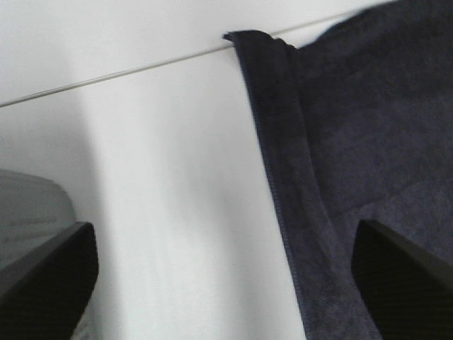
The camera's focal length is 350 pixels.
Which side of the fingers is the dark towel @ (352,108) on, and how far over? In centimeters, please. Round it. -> 14 centimetres to the right
